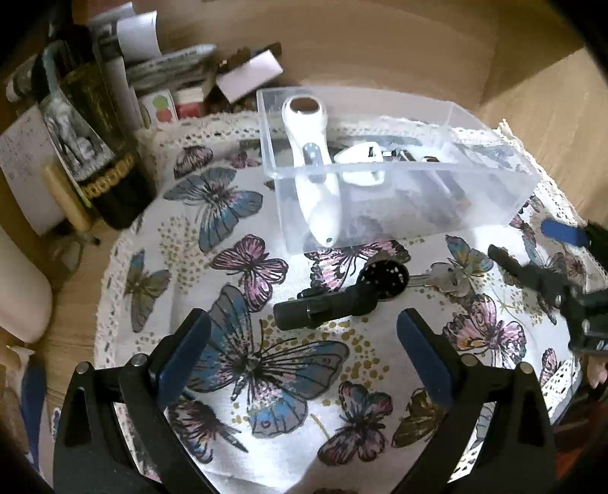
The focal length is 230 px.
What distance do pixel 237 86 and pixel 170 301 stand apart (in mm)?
228

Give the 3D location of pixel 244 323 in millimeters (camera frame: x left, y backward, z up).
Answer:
(36, -132, -47)

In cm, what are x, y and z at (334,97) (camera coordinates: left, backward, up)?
(-3.3, -21.6, 16.2)

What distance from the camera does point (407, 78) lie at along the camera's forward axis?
0.957 feet

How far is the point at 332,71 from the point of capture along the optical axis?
27.6 centimetres

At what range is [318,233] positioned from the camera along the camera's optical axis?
148mm

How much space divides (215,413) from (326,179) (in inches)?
5.51

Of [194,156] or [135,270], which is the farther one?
[194,156]

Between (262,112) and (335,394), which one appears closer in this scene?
(335,394)

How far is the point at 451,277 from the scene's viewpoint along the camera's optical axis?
0.506ft

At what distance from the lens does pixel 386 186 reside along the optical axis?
0.122 metres

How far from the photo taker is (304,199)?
0.396 feet

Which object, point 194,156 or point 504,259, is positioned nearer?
point 504,259

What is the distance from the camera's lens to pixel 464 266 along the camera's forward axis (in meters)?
0.161

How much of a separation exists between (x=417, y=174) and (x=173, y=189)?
20.3cm

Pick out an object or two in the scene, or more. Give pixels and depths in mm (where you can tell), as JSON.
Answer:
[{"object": "silver key", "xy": [448, 279], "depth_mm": 153}, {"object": "dark bottle", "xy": [95, 151]}, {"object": "butterfly-print cloth", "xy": [265, 360], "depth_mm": 120}, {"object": "white plug", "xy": [361, 163]}, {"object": "clear plastic box", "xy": [399, 212]}]

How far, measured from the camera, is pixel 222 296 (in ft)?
0.464

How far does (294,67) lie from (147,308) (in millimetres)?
340
